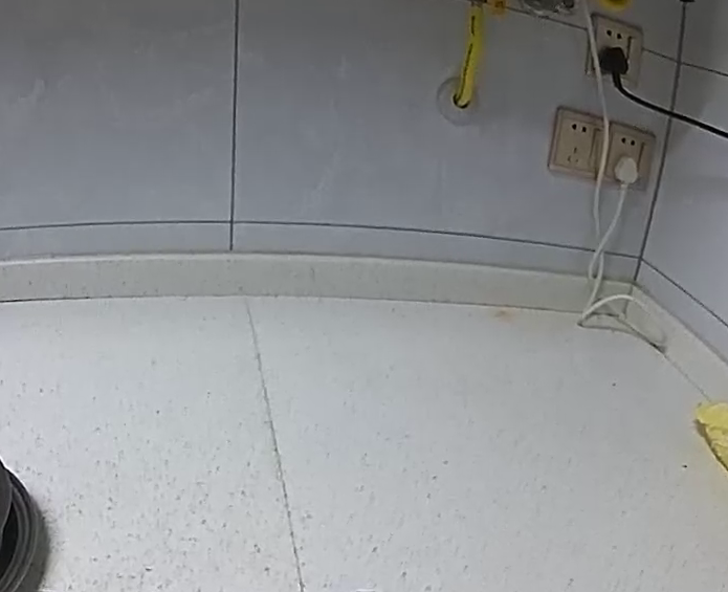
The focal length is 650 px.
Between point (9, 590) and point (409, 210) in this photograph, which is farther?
point (409, 210)

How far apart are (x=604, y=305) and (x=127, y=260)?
0.647m

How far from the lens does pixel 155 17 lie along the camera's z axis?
0.631 meters

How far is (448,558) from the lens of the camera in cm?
42.2

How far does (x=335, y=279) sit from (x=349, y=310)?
47mm

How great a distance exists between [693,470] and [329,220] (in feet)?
1.624

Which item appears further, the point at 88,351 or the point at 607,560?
the point at 88,351

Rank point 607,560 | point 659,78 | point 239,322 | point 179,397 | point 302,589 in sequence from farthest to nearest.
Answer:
point 659,78 > point 239,322 > point 179,397 > point 607,560 > point 302,589

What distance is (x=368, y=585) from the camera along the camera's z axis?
0.389 metres

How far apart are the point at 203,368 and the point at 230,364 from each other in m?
0.027

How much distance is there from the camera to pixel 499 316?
2.706 ft

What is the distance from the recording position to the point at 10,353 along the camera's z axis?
0.583 m

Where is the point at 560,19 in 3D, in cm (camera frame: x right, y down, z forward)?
(26.0, -35.2, 73.5)

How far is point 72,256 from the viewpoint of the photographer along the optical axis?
71.0 centimetres

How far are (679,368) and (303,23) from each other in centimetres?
62.0

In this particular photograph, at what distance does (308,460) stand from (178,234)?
14.11 inches

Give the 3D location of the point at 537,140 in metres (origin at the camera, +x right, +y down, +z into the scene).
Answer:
(0.228, -0.204, 0.798)

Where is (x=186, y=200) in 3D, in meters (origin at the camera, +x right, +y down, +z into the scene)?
(-0.198, -0.114, 0.724)

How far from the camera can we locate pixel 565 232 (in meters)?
0.862

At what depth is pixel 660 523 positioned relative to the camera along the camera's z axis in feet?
1.625

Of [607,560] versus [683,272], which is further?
[683,272]

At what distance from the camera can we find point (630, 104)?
79.9 cm

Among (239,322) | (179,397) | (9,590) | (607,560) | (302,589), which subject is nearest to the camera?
(9,590)
